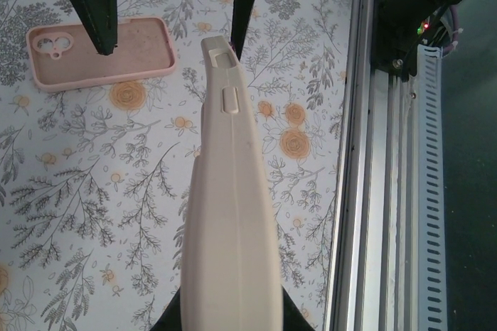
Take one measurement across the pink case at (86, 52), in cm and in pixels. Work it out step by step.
Physical span ~ 15.5 cm
Opposite edges: (30, 61), (171, 41)
Span in the image = sqrt((171 - 30)**2 + (61 - 41)**2) = 142 px
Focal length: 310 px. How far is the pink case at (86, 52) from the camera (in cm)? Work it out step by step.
Distance from the camera = focal length * physical span / span in the image = 310 * 15.5 / 142 = 33.8 cm
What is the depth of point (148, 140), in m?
0.335
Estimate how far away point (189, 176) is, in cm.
33.5
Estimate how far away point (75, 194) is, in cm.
30.2
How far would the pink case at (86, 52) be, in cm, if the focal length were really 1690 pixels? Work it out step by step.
Distance from the camera = focal length * physical span / span in the image = 1690 * 15.5 / 142 = 184.5 cm
